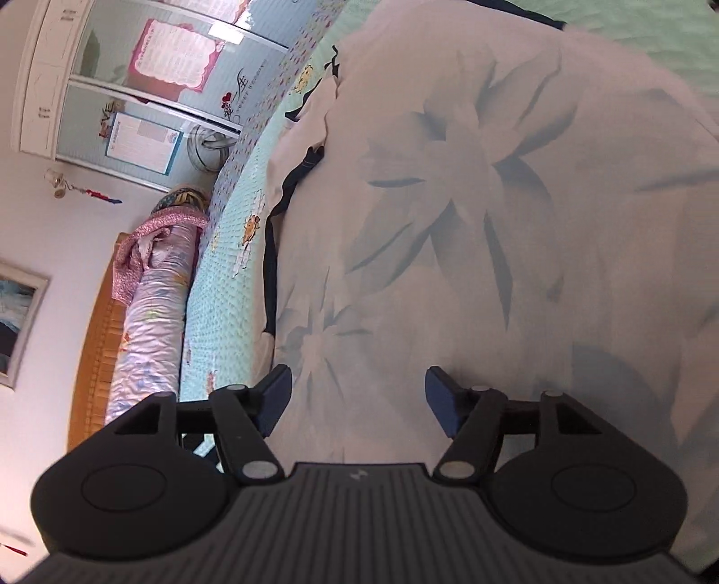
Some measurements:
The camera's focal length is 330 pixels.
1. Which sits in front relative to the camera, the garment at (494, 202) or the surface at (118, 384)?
The garment at (494, 202)
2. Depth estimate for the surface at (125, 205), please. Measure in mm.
~2085 mm
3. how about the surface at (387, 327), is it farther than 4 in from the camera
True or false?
True
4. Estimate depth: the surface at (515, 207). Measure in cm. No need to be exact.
~15 cm
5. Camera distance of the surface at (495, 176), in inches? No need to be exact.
~6 in
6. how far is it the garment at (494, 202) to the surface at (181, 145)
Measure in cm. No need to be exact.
~278 cm
